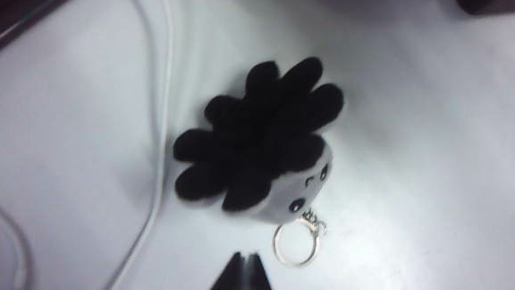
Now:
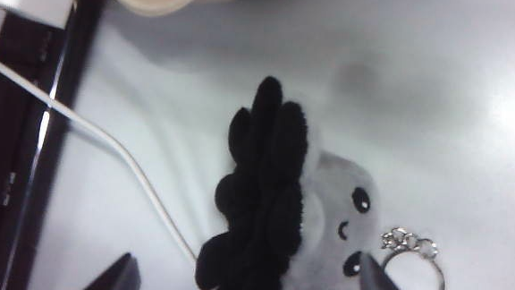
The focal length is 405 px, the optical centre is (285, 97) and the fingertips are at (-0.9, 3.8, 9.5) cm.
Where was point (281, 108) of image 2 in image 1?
[323, 85]
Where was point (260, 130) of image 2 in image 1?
[285, 87]
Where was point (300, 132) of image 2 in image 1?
[337, 107]
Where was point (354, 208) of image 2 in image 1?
[320, 173]
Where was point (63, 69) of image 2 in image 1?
out of view
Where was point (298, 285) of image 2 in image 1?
[273, 194]
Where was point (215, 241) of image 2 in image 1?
[202, 133]
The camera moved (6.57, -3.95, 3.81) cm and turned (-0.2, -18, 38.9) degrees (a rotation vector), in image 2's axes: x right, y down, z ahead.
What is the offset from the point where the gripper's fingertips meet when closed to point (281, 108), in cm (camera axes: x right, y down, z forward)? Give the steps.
Match in image 1: (323, 85)
Lens distortion: small
Corrected for the turn = (323, 85) rotated by (0.2, 18, -38.9) degrees = (431, 16)
Parallax in x = 431 - 281 = 150 px
Pixels from centre = 431 - 285 = 146 px
Depth = (focal length * move right - pixels from centre * move ahead) / parallax = (405 * 6.57 - 146 * 3.81) / 150 = (2660.85 - 556.26) / 150 = 2104.59 / 150 = 14.0 cm
Right of the camera = (x - centre x) * depth / focal length = (281 - 285) * 14.0 / 405 = -0.1 cm
Down from the camera = (y - centre y) * depth / focal length = (108 - 97) * 14.0 / 405 = 0.4 cm
Offset = (right, down, depth) - fingertips = (-0.1, 0.4, 14.0) - (-0.9, 3.8, 9.5) = (0.8, -3.4, 4.5) cm
Between the fingers? no
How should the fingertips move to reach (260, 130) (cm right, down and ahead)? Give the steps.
Match in image 1: (285, 87)
Lens distortion: small
Corrected for the turn = (285, 87) rotated by (0.2, 18, -38.9) degrees = (399, 44)
Parallax in x = 399 - 260 = 139 px
Pixels from centre = 399 - 285 = 114 px
Depth = (focal length * move right - pixels from centre * move ahead) / parallax = (405 * 6.57 - 114 * 3.81) / 139 = (2660.85 - 434.34) / 139 = 2226.51 / 139 = 16.0 cm
Right of the camera = (x - centre x) * depth / focal length = (260 - 285) * 16.0 / 405 = -1.0 cm
Down from the camera = (y - centre y) * depth / focal length = (130 - 97) * 16.0 / 405 = 1.3 cm
Offset = (right, down, depth) - fingertips = (-1.0, 1.3, 16.0) - (-0.9, 3.8, 9.5) = (-0.1, -2.5, 6.5) cm
Between the fingers? no
